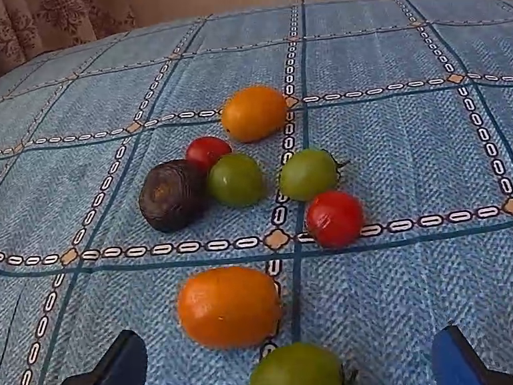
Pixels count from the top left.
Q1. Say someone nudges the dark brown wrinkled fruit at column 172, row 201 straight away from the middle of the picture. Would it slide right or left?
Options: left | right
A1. left

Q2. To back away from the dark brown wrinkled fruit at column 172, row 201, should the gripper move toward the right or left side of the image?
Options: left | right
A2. right

